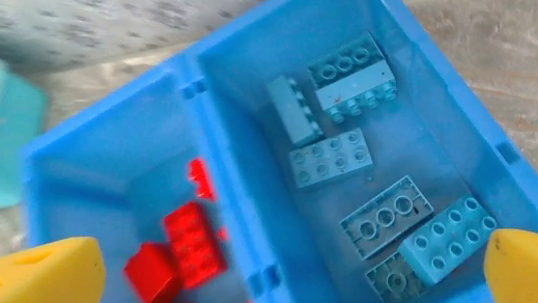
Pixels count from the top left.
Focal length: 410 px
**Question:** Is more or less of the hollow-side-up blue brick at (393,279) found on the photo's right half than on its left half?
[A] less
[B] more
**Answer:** [B]

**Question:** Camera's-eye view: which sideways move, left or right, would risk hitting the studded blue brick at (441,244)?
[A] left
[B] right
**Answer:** [B]

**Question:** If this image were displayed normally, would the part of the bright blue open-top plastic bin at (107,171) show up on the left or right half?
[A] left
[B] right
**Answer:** [A]

